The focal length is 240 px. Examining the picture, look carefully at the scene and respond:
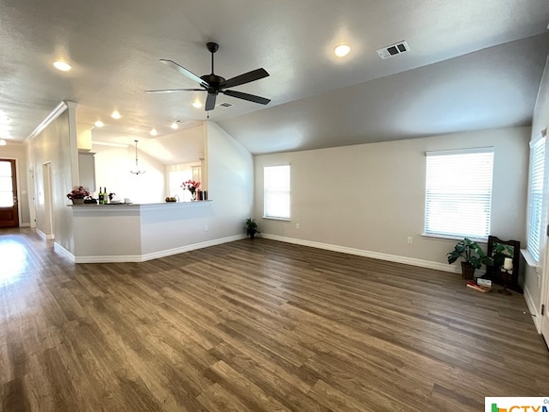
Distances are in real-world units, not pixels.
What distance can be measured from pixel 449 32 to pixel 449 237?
3.17 meters

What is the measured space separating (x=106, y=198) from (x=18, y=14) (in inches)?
130

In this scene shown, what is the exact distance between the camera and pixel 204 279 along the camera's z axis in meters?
3.83

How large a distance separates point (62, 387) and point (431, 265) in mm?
5041

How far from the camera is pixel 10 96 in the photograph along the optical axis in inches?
156

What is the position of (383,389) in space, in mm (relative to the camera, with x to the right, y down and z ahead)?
(776, 1309, 1787)

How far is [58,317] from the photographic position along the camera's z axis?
106 inches

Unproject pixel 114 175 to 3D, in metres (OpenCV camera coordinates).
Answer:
(-5.89, -1.12, 8.91)

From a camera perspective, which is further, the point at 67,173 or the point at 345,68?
the point at 67,173

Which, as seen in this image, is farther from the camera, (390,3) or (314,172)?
(314,172)

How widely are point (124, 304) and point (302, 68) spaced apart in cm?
370

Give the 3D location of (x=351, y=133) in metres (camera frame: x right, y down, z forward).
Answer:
(1.51, -1.43, 4.80)

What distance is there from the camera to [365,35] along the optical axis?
2.41 meters

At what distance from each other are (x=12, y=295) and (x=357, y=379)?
4308mm

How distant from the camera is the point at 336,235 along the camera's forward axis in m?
5.56

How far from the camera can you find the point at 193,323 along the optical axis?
8.56 ft

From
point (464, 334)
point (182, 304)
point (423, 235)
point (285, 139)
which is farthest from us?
point (285, 139)

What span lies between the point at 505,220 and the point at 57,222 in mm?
8632

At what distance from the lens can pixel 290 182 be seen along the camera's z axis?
631 cm

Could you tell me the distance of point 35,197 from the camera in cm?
756

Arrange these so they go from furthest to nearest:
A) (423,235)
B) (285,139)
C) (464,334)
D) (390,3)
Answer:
(285,139) → (423,235) → (464,334) → (390,3)

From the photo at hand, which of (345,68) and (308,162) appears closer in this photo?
(345,68)

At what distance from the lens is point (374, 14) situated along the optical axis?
6.95ft
